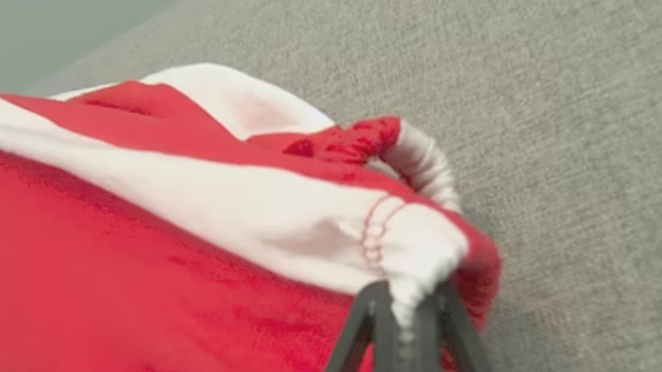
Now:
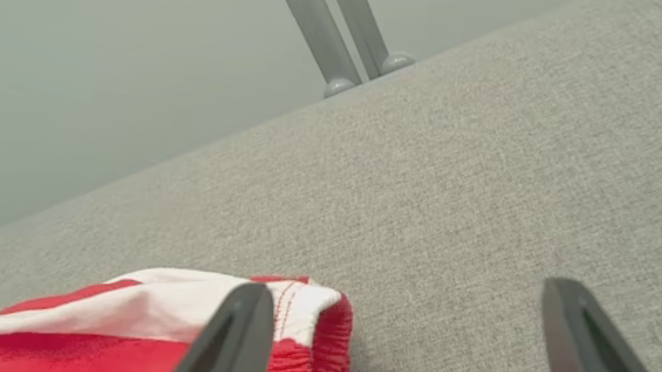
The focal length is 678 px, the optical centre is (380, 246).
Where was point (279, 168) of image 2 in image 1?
out of view
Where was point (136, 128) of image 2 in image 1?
out of view
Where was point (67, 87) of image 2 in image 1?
out of view
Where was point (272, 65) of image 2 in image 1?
out of view
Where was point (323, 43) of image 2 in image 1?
out of view
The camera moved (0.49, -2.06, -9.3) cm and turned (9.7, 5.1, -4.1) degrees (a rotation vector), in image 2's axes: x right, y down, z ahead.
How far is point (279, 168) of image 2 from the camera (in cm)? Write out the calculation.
Same point in image 1: out of view, so can't triangulate
Depth by eye ≈ 37.9 cm
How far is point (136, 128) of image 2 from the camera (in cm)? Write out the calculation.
Same point in image 1: out of view, so can't triangulate
Depth by eye ≈ 76.8 cm
